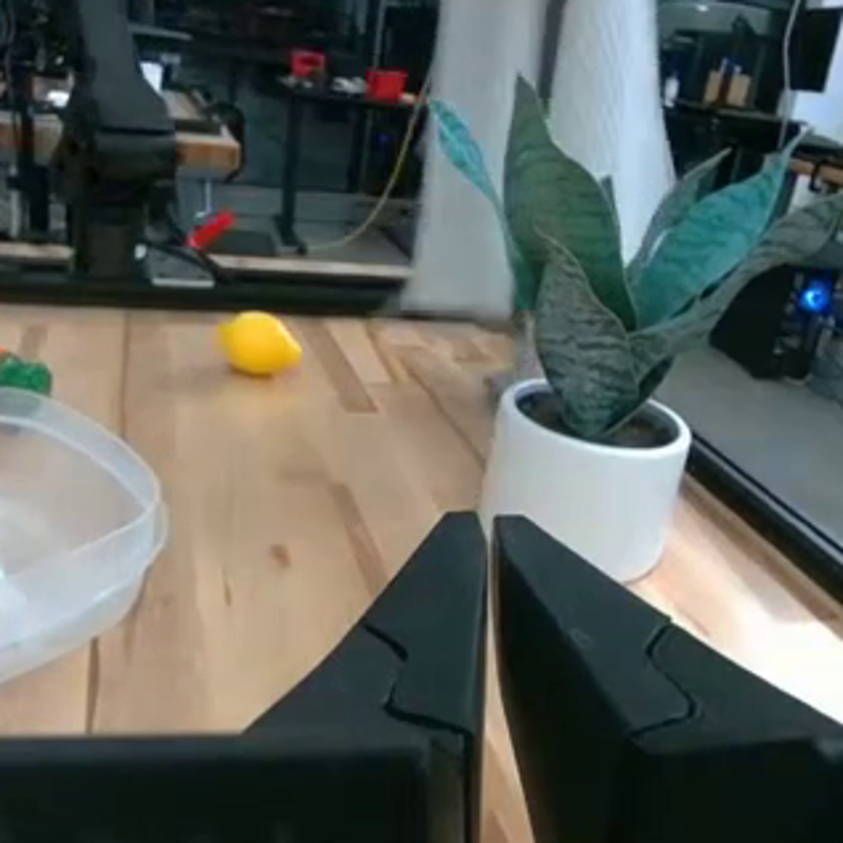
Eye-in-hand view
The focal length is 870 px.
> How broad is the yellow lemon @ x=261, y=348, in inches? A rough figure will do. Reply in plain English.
The width across the yellow lemon @ x=261, y=348 works out to 2 inches.
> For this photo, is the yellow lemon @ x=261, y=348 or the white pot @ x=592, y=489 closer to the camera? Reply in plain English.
When the yellow lemon @ x=261, y=348 and the white pot @ x=592, y=489 are compared by distance to the camera, the closer is the white pot.
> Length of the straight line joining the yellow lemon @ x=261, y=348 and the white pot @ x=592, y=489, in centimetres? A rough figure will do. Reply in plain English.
The Euclidean distance from the yellow lemon @ x=261, y=348 to the white pot @ x=592, y=489 measures 29 centimetres.
